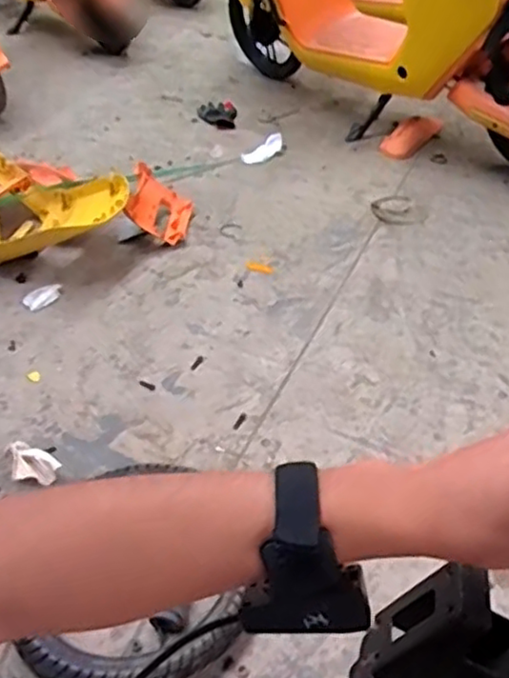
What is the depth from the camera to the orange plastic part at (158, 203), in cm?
176.7
